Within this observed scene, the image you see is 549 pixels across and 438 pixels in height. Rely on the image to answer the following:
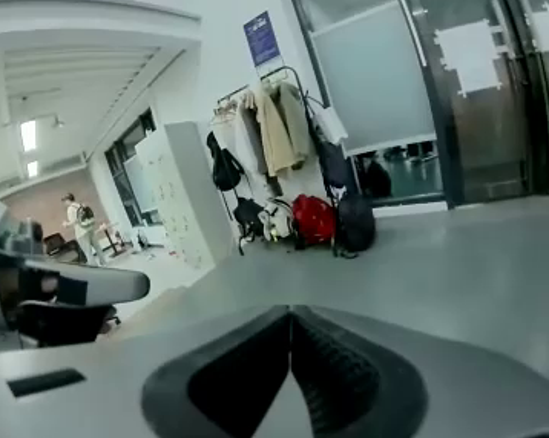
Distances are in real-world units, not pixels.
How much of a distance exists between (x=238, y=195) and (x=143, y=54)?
7.416 feet

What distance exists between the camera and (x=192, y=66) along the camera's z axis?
2319 mm

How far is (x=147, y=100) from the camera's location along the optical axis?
127.64 inches

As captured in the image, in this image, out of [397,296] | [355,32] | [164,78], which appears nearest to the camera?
[397,296]

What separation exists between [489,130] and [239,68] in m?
2.40

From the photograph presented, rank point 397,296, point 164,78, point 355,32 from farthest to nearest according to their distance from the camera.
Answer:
point 164,78 > point 355,32 > point 397,296

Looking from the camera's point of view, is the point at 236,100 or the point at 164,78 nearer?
the point at 236,100

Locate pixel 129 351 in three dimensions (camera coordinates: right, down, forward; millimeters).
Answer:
(-1015, 950, 1408)

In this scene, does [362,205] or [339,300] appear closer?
[339,300]

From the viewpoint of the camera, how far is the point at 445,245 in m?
1.39

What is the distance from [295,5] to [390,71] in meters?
1.17

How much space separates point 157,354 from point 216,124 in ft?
6.51

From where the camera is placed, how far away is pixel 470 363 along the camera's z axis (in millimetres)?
668

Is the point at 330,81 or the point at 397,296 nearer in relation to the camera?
the point at 397,296

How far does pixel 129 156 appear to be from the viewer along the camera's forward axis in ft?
15.14

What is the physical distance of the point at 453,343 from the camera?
0.78 meters

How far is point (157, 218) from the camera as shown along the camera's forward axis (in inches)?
191.84

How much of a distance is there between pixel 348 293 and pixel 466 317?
2.200 ft

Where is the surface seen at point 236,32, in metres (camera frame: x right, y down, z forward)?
(-0.407, -1.837, 1.855)

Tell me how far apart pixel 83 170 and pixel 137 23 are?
5.54m

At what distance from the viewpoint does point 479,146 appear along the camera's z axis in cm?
148.1

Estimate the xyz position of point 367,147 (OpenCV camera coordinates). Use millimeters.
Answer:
(904, -685, 2064)

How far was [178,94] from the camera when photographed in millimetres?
2611
